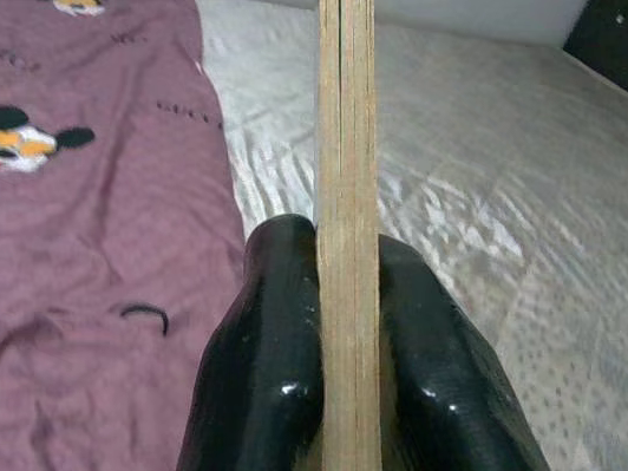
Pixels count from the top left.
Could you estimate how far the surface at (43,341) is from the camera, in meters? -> The surface at (43,341) lies at roughly 0.348m from the camera.
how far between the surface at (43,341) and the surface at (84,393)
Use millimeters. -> As the crow flies, the surface at (43,341) to the surface at (84,393) is 58mm.
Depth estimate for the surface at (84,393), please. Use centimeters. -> The camera is separated from the surface at (84,393) by 32.4cm.
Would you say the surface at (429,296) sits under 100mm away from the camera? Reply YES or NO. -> YES
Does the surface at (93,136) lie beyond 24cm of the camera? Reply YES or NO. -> YES
